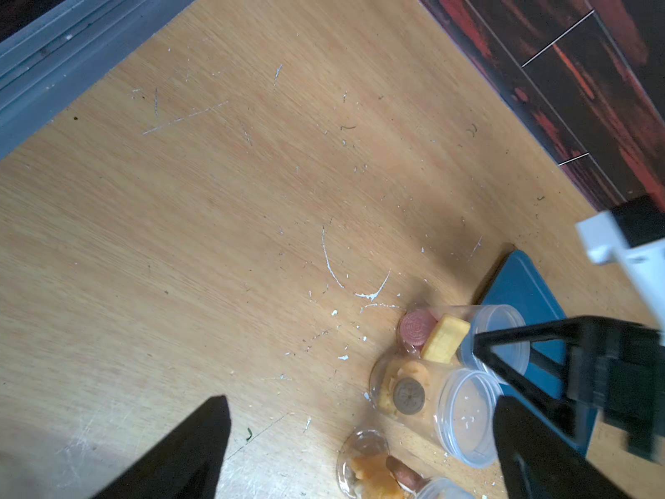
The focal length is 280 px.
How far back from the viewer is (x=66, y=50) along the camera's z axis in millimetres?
266

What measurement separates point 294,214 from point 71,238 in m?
0.180

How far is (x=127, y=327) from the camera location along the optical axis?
23.8 centimetres

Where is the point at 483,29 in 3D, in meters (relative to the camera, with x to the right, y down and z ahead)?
(0.248, -0.338, 0.442)

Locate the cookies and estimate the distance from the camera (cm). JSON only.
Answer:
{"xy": [447, 339], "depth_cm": 27.5}

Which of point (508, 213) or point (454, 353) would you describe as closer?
point (454, 353)

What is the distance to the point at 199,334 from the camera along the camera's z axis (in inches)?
10.07

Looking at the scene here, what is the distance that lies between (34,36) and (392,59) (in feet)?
1.259

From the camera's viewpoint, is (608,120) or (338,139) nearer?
(338,139)

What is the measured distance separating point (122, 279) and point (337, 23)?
1.256 feet

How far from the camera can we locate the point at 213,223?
0.276 metres

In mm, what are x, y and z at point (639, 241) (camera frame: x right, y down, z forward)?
(192, -5, 159)

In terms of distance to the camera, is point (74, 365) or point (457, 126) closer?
point (74, 365)

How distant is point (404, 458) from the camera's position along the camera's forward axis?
1.015 ft

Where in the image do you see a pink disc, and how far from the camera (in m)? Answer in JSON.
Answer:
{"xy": [418, 327], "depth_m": 0.309}

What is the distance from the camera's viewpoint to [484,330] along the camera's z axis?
24.1 centimetres

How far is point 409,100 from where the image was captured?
0.410 metres

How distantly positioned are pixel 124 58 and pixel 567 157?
2.358 ft

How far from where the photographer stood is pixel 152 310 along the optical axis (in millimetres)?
246
